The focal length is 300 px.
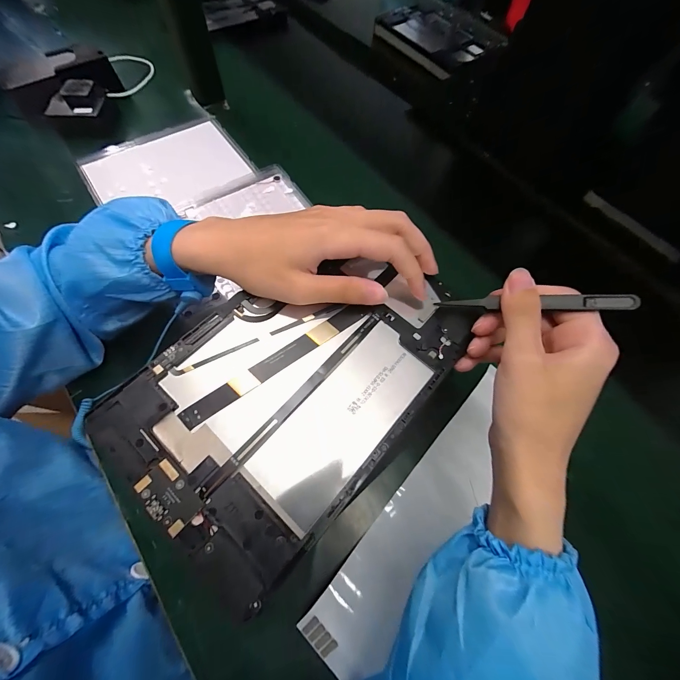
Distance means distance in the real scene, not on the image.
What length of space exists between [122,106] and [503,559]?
2.543 feet

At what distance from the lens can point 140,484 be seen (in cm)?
16.7

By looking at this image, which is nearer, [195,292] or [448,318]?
[448,318]

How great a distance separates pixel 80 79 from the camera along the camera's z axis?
18.23 inches

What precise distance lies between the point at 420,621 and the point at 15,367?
1.215ft

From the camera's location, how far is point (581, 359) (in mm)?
170

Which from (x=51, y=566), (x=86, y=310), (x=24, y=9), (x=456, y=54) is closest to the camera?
(x=51, y=566)

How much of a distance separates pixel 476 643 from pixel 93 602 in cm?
25.8

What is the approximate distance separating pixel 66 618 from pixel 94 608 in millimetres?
23

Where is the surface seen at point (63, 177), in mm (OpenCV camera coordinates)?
(-484, -284, 519)

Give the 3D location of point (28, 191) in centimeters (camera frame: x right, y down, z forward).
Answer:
(-56.7, -27.0, 54.1)

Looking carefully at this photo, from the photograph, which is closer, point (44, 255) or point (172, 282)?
point (172, 282)

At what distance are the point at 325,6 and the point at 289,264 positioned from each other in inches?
39.83

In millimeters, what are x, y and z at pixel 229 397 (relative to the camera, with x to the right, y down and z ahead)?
(-72, 37, 193)

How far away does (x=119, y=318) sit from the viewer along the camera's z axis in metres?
0.29

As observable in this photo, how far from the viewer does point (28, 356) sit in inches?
10.30

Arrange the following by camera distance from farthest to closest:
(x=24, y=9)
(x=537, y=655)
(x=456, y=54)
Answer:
(x=24, y=9), (x=456, y=54), (x=537, y=655)

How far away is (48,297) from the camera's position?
0.27 meters

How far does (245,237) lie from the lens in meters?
0.20

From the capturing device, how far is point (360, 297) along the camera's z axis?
208 millimetres

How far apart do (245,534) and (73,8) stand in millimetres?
1127

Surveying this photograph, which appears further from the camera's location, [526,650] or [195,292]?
[195,292]

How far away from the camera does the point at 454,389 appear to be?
34.5 cm
